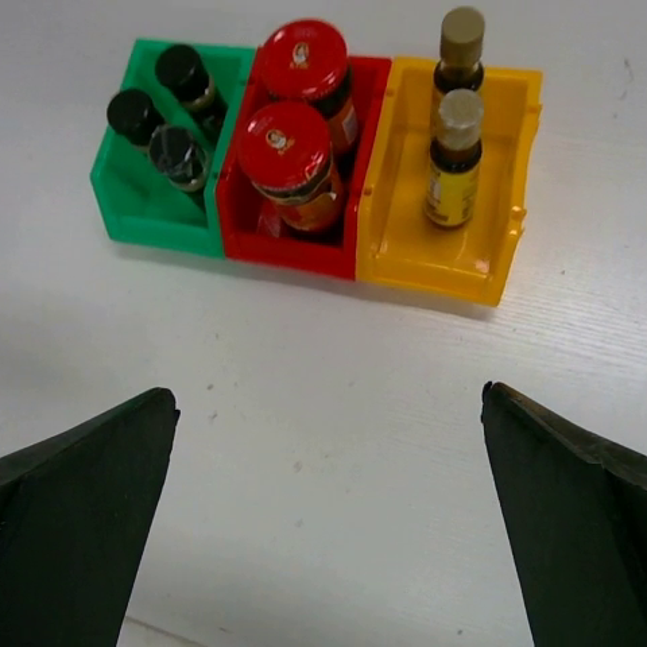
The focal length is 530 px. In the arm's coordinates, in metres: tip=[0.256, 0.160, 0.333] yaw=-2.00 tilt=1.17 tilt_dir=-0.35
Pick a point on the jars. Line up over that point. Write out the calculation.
Jars: at (281, 147)
Spot straight below the gripper: (412, 452)
Gap right in the picture ≈ -0.069 m
Gap up in the picture ≈ 0.196 m
Picture right, in the arm's axes = (cos(yaw), sin(yaw)) = (cos(-2.00), sin(-2.00)) = (-0.416, -0.909)
Picture up, in the arm's axes = (-sin(yaw), cos(yaw)) = (0.909, -0.416)
Move = gap right × picture right + gap up × picture up = -0.069 × (-0.416, -0.909) + 0.196 × (0.909, -0.416) = (0.207, -0.019) m
New position = tip + move = (0.256, 0.160) + (0.207, -0.019) = (0.463, 0.141) m
Distance to move = √(0.207² + (-0.019)²) = 0.208 m
Lined up to begin with (within 0.02 m)? 0.208 ≥ 0.02, so no
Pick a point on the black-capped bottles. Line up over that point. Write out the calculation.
Black-capped bottles: at (179, 155)
Spot straight below the gripper: (412, 452)
Gap right in the picture ≈ -0.161 m
Gap up in the picture ≈ 0.221 m
Picture right, in the arm's axes = (cos(yaw), sin(yaw)) = (cos(-2.00), sin(-2.00)) = (-0.416, -0.909)
Picture up, in the arm's axes = (-sin(yaw), cos(yaw)) = (0.909, -0.416)
Move = gap right × picture right + gap up × picture up = -0.161 × (-0.416, -0.909) + 0.221 × (0.909, -0.416) = (0.268, 0.054) m
New position = tip + move = (0.256, 0.160) + (0.268, 0.054) = (0.524, 0.214) m
Distance to move = √(0.268² + 0.054²) = 0.273 m
Lined up to begin with (within 0.02 m)? 0.273 ≥ 0.02, so no
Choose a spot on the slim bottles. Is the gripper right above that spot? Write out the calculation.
Slim bottles: at (454, 161)
Spot straight below the gripper: (412, 452)
Gap right in the picture ≈ 0.046 m
Gap up in the picture ≈ 0.188 m
Picture right, in the arm's axes = (cos(yaw), sin(yaw)) = (cos(-2.00), sin(-2.00)) = (-0.416, -0.909)
Picture up, in the arm's axes = (-sin(yaw), cos(yaw)) = (0.909, -0.416)
Move = gap right × picture right + gap up × picture up = 0.046 × (-0.416, -0.909) + 0.188 × (0.909, -0.416) = (0.152, -0.120) m
New position = tip + move = (0.256, 0.160) + (0.152, -0.120) = (0.408, 0.040) m
Distance to move = √(0.152² + (-0.120)²) = 0.194 m
Lined up (within 0.02 m)? 0.194 ≥ 0.02, so no
